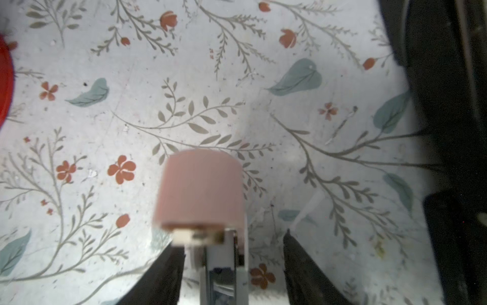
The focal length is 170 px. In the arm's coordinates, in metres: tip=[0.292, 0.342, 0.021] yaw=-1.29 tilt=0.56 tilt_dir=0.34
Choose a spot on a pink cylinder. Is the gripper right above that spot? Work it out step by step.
Pink cylinder: pixel (201, 184)
Spot straight below the gripper: (232, 246)
Error right in the image ≈ -0.004 m
Error up in the image ≈ 0.038 m
Image right, in the arm's axes = (cos(yaw), sin(yaw)) = (cos(-1.29), sin(-1.29)) = (0.277, -0.961)
Image up, in the arm's axes = (-sin(yaw), cos(yaw)) = (0.961, 0.277)
Move = error right × image right + error up × image up = -0.004 × (0.277, -0.961) + 0.038 × (0.961, 0.277) = (0.035, 0.014) m
Goal = tip + move = (0.292, 0.342) + (0.035, 0.014) = (0.327, 0.356) m
Length of the move = √(0.035² + 0.014²) = 0.038 m
Lined up (within 0.02 m)? 0.038 ≥ 0.02, so no
